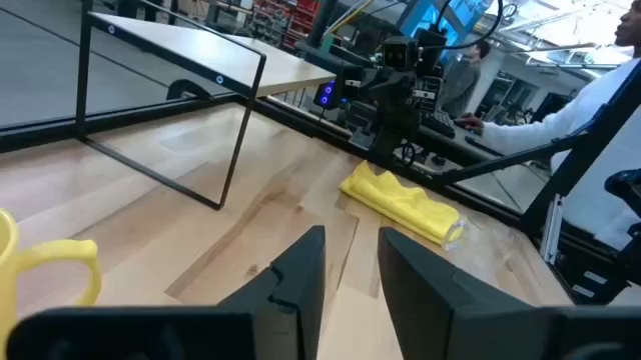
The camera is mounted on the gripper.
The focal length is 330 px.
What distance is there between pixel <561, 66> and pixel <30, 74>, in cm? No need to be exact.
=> Around 527 centimetres, point to point.
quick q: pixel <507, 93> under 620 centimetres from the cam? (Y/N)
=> Y
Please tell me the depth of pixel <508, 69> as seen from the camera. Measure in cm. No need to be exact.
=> That's 415 centimetres.
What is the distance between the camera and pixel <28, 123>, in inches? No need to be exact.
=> Around 14 inches.
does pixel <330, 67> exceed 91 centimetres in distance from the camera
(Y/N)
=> Y
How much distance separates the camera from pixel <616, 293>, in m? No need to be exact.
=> That's 0.78 metres.
